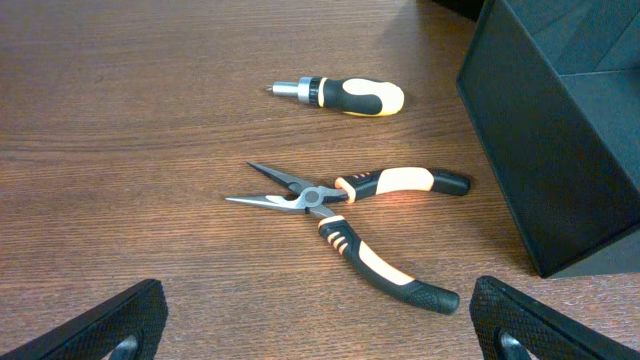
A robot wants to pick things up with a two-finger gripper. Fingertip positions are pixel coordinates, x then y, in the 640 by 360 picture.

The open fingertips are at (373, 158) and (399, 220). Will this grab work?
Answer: Yes

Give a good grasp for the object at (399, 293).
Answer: [[302, 262], [385, 232]]

